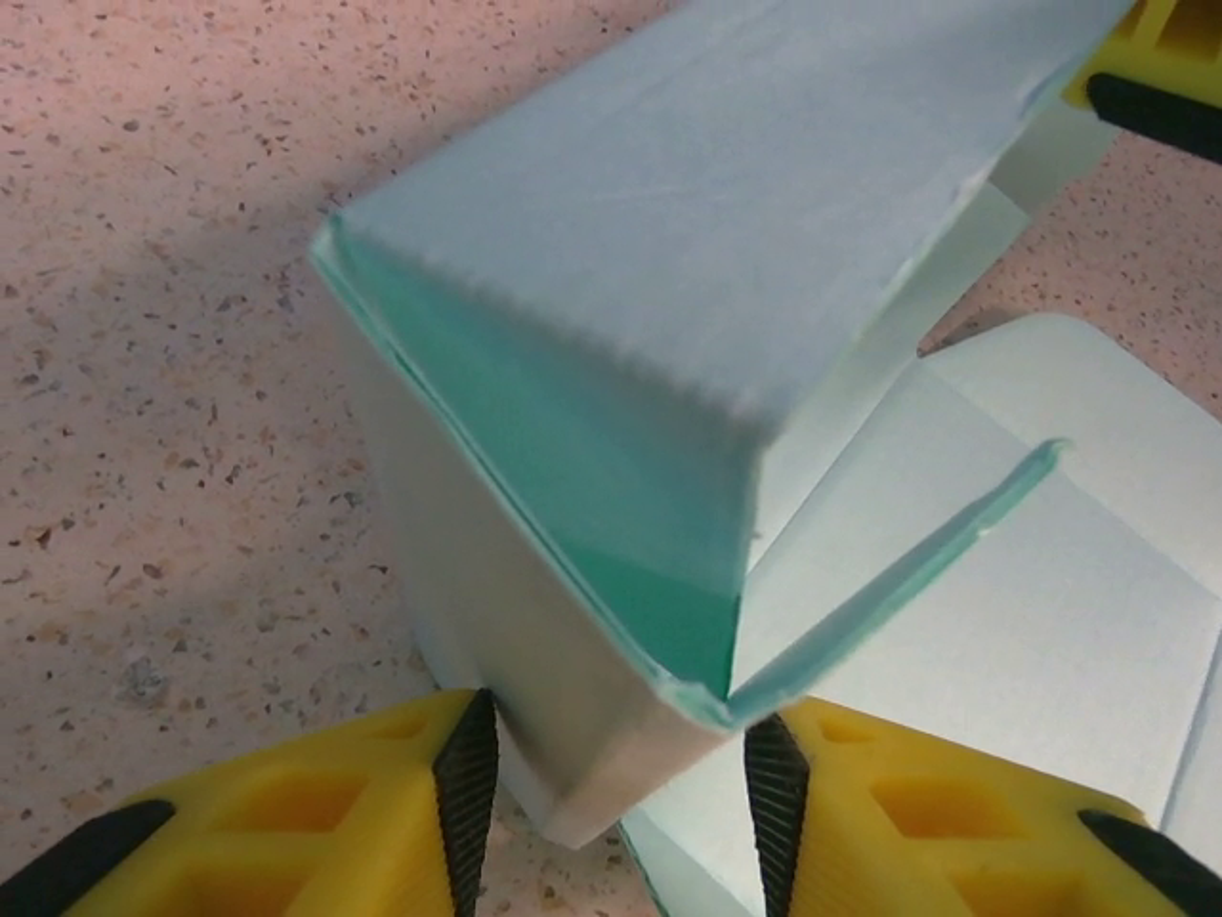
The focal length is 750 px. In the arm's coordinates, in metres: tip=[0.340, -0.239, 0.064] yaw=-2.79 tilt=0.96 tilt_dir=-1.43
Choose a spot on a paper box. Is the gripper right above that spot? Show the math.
Paper box: pixel (631, 383)
Where the gripper would land: (542, 759)
Error right in the image ≈ -0.018 m (as if seen from straight overhead; perspective puts the point's pixel right of the landing spot)
Error up in the image ≈ 0.013 m
Image right, in the arm's axes = (cos(yaw), sin(yaw)) = (cos(-2.79), sin(-2.79)) = (-0.939, -0.344)
Image up, in the arm's axes = (-sin(yaw), cos(yaw)) = (0.344, -0.939)
Move = error right × image right + error up × image up = -0.018 × (-0.939, -0.344) + 0.013 × (0.344, -0.939) = (0.021, -0.006) m
Target = tip + move = (0.340, -0.239) + (0.021, -0.006) = (0.361, -0.245) m
Length of the move = √(0.021² + (-0.006)²) = 0.022 m
Lined up (within 0.02 m)? 0.022 ≥ 0.02, so no
